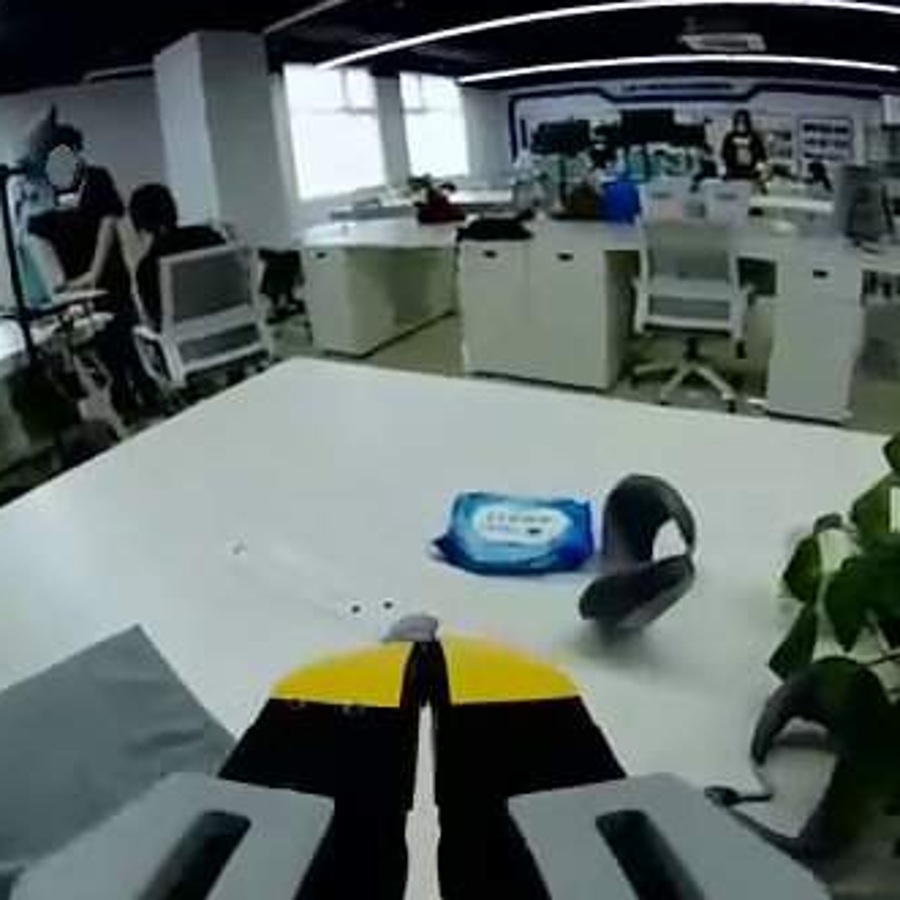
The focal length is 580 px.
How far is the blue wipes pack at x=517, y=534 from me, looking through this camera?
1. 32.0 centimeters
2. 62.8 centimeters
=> 2
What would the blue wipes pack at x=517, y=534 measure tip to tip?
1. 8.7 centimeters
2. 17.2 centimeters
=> 2
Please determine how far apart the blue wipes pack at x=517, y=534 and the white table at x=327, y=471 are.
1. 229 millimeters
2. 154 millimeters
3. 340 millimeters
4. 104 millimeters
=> 3
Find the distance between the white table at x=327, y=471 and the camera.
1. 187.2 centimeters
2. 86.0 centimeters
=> 2
